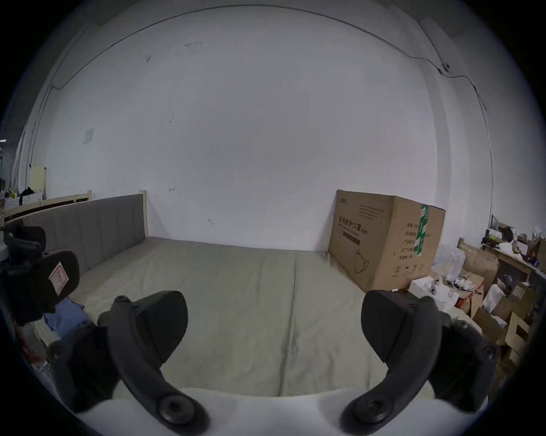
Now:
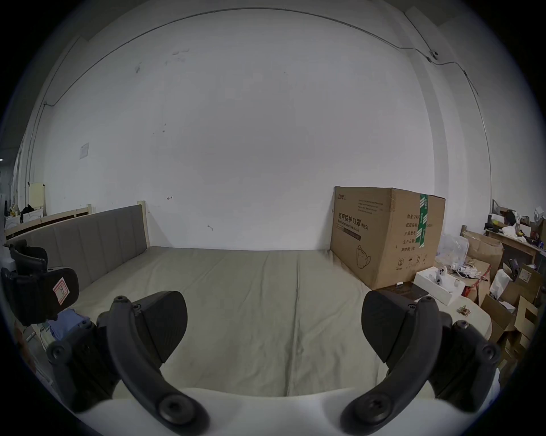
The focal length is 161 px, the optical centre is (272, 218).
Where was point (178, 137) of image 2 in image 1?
[184, 129]
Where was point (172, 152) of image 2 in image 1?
[177, 143]
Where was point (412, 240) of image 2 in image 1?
[410, 248]
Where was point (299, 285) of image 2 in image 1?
[296, 285]
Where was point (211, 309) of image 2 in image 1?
[207, 304]
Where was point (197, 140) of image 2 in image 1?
[204, 133]
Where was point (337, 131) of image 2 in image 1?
[344, 135]
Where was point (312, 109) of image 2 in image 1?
[320, 111]
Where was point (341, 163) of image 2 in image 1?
[345, 167]
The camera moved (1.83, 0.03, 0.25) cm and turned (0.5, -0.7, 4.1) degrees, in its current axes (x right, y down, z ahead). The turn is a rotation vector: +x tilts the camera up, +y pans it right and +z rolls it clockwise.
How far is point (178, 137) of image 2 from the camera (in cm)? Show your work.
Match in image 1: (184, 129)
Lens distortion: too large to triangulate
Estimated depth ≈ 98.5 cm
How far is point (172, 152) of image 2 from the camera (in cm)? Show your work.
Match in image 1: (177, 143)
Lens distortion: too large to triangulate
Estimated depth ≈ 100.3 cm
